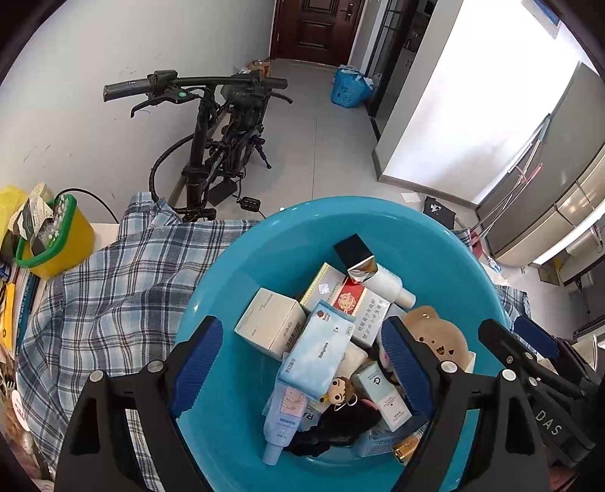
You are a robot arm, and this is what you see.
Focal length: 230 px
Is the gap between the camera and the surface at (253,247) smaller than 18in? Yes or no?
Yes
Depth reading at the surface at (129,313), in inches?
8.0in
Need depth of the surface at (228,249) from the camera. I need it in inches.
7.3in
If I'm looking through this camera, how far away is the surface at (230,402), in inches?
6.7in
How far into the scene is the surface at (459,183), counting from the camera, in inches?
55.0in
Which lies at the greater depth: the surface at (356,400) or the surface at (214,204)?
The surface at (214,204)
